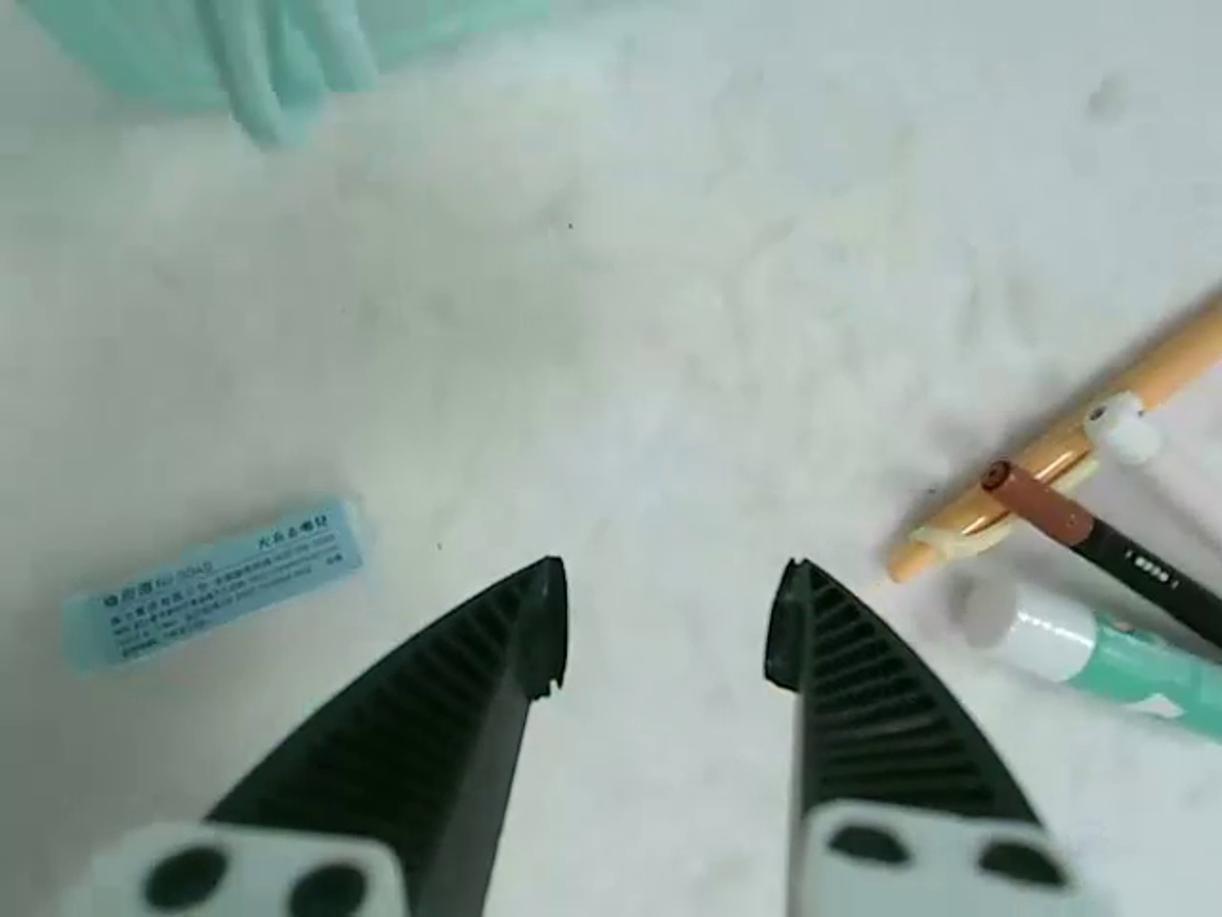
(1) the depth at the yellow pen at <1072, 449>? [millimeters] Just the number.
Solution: 210
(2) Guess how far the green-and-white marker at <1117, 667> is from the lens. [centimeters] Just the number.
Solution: 19.6
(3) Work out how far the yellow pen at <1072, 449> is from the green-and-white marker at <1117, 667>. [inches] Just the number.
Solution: 2.0
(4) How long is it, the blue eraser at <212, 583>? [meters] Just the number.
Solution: 0.063
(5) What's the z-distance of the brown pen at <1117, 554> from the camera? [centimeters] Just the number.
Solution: 20.0
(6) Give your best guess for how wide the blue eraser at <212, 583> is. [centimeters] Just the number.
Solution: 1.7
